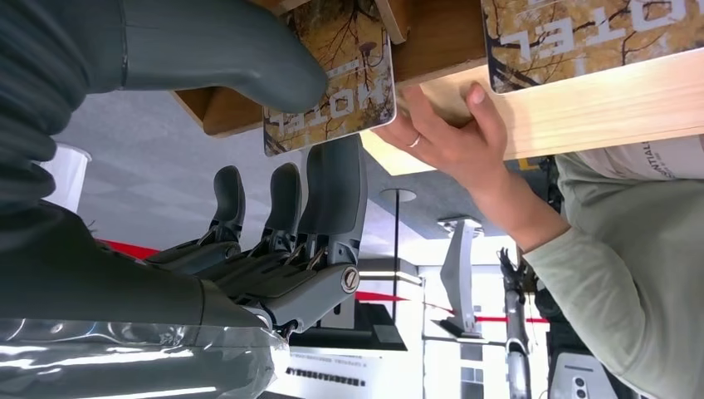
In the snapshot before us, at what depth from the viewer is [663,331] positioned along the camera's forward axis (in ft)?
1.675

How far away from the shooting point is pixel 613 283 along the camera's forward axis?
494 millimetres

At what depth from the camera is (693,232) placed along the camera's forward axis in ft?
1.782

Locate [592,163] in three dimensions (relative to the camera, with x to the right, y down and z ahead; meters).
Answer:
(0.447, -0.076, 0.656)

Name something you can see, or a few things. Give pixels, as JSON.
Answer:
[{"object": "hotel card", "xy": [332, 78]}]

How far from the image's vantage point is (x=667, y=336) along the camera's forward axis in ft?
1.666

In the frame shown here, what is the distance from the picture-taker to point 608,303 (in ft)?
1.620

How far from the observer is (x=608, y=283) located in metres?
0.491

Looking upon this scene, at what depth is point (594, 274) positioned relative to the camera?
487mm

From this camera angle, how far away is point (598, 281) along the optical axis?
0.489m
